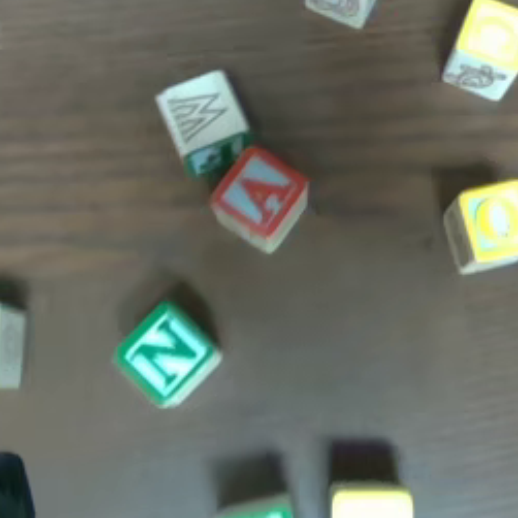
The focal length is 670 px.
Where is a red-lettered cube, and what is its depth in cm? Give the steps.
Location: (261, 195)
Edge pixels: (227, 176), (295, 222)
Size in pixels = √((295 - 227)² + (222 - 176)²) = 82 px
Physical size ≈ 3.3 cm
Distance from the camera = focal length × physical size / size in pixels = 670 × 3.3 / 82 = 27.0 cm
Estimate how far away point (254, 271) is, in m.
0.295
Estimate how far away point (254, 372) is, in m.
0.286
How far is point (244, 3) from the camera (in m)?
0.322
